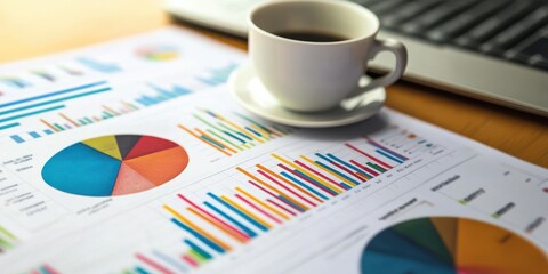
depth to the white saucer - 685 mm
